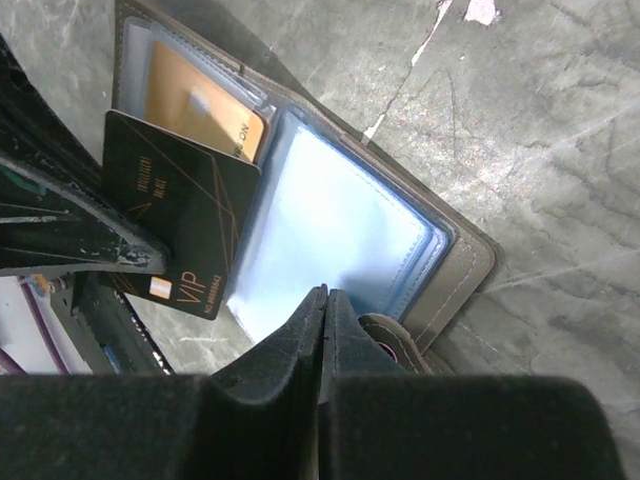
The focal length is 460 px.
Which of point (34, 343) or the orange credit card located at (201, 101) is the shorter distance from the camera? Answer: The orange credit card located at (201, 101) is nearer.
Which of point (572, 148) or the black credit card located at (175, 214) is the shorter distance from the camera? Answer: Point (572, 148) is nearer.
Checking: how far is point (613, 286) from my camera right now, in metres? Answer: Around 0.100 m.
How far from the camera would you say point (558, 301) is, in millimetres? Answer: The depth is 110 mm.
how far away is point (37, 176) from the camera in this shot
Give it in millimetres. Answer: Roughly 157 mm from the viewpoint.
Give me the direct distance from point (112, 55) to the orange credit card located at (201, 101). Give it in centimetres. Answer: Looks like 10.0 cm.
